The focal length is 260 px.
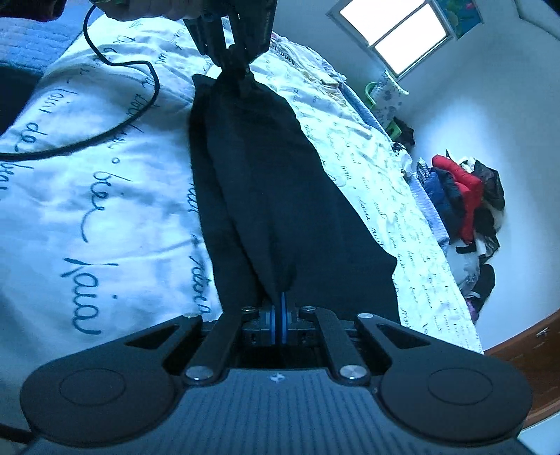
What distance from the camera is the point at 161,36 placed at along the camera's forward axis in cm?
27.8

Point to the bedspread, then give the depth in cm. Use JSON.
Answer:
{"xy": [105, 210], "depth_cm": 13.0}

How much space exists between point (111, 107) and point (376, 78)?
124.54 inches

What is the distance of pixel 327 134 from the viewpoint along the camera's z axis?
50.0 cm

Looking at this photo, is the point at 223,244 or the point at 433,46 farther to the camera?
the point at 433,46

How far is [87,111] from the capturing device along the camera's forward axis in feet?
0.48

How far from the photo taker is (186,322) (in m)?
0.08

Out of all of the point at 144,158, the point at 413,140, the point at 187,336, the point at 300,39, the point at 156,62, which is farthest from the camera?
the point at 413,140

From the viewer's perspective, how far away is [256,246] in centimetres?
16.8

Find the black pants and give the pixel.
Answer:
(280, 196)

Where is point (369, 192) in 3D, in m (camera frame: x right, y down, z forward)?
(0.173, -0.081, 0.474)

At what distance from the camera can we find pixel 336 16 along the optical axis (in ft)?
6.19

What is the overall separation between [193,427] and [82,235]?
12.3cm

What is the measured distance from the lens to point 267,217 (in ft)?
0.63

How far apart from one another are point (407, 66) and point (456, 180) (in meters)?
1.82

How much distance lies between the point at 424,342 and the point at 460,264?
2.18m

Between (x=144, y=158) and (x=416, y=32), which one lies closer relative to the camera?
(x=144, y=158)

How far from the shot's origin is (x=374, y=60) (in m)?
2.31

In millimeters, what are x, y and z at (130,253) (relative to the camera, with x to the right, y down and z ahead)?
(-83, 10, 129)
